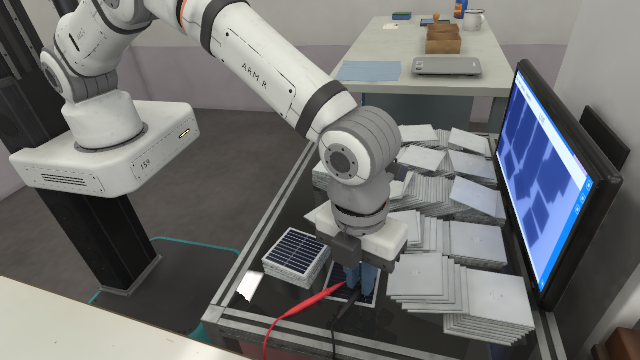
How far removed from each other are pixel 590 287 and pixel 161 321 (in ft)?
3.497

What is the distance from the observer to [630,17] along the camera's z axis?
1.485 feet

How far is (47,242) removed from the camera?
5.833ft

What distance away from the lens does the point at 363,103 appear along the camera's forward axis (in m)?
1.854

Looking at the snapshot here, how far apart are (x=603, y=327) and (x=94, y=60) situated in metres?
0.877

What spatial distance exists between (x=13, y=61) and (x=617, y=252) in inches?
45.50

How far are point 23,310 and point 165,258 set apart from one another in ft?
2.560

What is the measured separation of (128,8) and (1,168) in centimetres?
243.5

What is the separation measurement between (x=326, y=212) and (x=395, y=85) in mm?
768

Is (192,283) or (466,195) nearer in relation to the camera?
(466,195)

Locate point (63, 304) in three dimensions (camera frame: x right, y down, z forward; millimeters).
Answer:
(-372, 181, 494)

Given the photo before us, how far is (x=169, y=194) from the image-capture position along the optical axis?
2052 mm

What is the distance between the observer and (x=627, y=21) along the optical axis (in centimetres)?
45.9

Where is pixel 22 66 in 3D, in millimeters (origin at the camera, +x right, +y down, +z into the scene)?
(-672, -256, 768)

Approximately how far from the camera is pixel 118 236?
3.498 ft

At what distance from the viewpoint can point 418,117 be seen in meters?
1.812

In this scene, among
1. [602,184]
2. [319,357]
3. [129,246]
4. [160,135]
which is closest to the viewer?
[602,184]

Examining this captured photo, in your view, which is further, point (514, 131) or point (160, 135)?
point (160, 135)

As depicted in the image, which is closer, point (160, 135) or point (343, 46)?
point (160, 135)

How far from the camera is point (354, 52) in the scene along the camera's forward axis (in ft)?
4.665

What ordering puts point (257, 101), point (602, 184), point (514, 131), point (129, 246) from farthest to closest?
point (257, 101)
point (129, 246)
point (514, 131)
point (602, 184)

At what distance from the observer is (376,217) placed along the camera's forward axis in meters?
0.382

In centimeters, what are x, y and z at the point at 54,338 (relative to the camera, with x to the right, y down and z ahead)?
(-35.1, 20.9, 45.0)
